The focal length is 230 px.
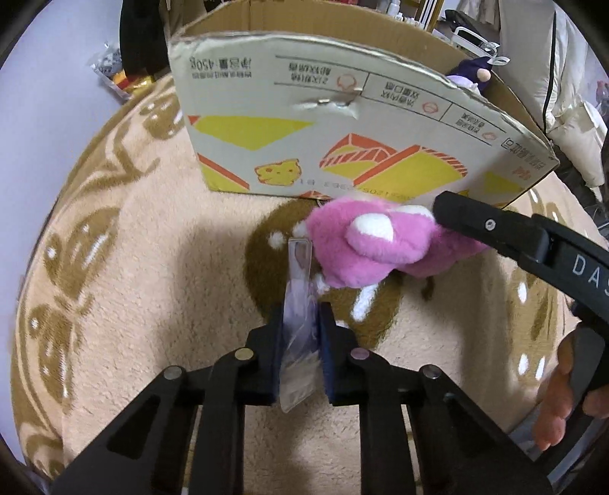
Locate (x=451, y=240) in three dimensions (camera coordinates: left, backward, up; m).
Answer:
(-0.077, -0.103, 0.004)

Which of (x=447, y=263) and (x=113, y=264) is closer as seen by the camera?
(x=447, y=263)

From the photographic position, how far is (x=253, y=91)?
0.263ft

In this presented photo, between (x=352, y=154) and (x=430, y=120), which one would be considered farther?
(x=352, y=154)

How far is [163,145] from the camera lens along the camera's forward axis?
0.18 m

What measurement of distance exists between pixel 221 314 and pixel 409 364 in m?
0.12

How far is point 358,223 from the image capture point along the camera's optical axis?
3.88 inches

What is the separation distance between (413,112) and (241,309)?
0.14 m

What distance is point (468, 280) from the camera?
0.514ft

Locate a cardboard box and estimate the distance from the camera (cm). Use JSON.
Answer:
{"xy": [342, 125], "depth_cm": 9.7}

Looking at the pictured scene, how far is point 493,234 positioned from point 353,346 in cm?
7.9

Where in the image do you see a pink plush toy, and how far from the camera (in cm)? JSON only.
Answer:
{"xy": [364, 244], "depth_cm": 9.8}

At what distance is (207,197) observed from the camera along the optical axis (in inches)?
6.23

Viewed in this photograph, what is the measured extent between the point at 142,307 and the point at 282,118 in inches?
5.48

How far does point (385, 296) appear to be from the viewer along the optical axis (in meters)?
0.15

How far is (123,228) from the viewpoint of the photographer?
0.473 ft

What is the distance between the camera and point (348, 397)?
0.06m

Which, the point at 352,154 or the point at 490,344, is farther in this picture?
the point at 490,344

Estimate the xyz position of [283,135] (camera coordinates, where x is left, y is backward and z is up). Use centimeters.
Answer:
(0.9, -10.5, 5.5)
